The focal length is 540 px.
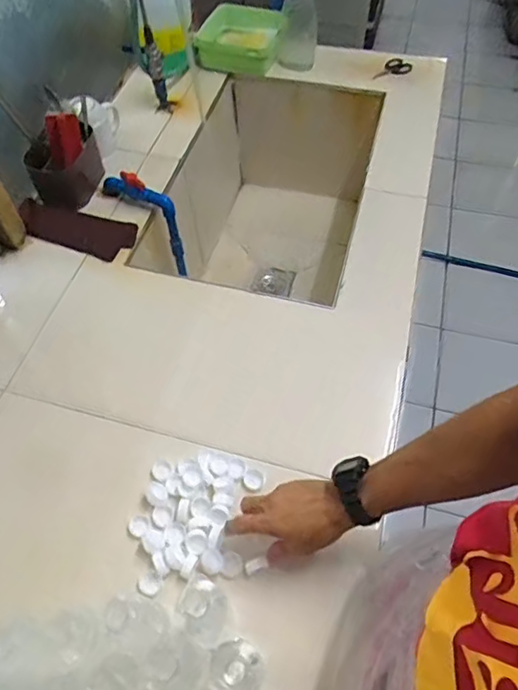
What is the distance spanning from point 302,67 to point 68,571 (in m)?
1.186

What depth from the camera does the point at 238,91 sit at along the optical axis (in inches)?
53.98

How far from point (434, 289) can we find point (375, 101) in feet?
2.638

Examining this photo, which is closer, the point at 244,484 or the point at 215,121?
the point at 244,484

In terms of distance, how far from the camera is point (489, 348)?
1887 millimetres

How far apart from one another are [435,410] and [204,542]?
1.176 metres

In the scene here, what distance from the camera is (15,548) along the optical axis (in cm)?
75.3

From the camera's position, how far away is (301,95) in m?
1.338

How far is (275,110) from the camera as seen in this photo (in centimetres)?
139.7

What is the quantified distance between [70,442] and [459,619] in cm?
60.3

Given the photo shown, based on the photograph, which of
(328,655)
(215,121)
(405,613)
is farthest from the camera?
(215,121)

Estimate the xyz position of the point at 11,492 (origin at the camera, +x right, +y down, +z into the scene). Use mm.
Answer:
(-360, 212, 788)

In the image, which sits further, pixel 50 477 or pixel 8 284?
pixel 8 284

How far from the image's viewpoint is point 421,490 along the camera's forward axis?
564 mm

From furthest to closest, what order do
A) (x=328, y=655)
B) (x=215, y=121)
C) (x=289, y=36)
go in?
1. (x=215, y=121)
2. (x=289, y=36)
3. (x=328, y=655)

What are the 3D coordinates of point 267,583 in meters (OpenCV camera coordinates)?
(0.010, 0.298, 0.704)

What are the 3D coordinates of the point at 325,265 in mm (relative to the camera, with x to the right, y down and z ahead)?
(177, -217, 1441)

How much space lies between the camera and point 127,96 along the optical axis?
1264 mm

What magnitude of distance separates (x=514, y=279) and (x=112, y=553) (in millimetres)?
1745

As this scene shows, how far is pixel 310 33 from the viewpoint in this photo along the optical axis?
1216 millimetres

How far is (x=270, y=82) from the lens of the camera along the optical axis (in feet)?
4.360

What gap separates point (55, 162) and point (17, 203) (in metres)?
0.109
